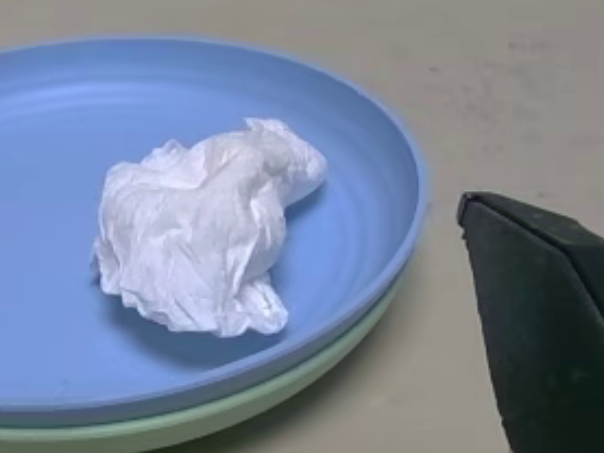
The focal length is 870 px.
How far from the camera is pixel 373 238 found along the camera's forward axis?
25.2cm

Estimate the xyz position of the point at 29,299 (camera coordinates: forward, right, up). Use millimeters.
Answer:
(233, -76, -21)

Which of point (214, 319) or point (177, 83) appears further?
point (177, 83)

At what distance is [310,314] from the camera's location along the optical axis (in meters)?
0.233

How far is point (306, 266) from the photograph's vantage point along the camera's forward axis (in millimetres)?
249

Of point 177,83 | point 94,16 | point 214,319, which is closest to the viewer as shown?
point 214,319

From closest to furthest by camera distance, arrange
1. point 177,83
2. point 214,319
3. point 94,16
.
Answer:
point 214,319 < point 177,83 < point 94,16

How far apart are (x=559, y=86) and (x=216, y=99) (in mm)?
162

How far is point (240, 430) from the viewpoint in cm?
21.1

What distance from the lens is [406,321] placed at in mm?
251

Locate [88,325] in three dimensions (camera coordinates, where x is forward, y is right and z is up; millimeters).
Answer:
(226, -57, -27)

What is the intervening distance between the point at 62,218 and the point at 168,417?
4.18 inches

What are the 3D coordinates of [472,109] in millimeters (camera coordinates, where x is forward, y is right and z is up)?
(373, 69, 49)

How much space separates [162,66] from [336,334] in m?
0.178

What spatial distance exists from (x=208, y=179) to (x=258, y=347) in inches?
1.80

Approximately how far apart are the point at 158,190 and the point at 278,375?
0.059m

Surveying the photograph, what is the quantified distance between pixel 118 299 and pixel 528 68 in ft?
0.828

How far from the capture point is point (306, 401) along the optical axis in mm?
221

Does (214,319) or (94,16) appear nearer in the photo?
(214,319)

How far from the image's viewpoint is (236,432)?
0.211m

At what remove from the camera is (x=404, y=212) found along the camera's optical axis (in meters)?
0.254

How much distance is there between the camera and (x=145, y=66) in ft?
1.127
